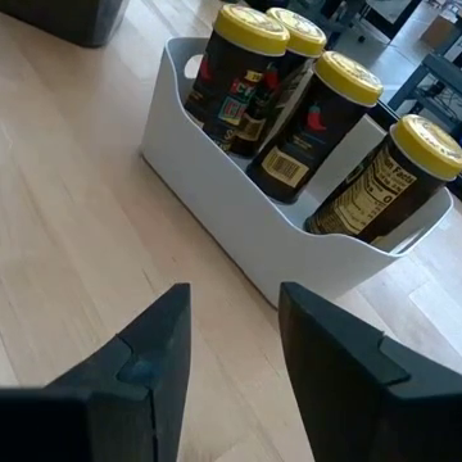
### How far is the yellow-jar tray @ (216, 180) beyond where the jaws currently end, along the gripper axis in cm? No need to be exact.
16 cm.

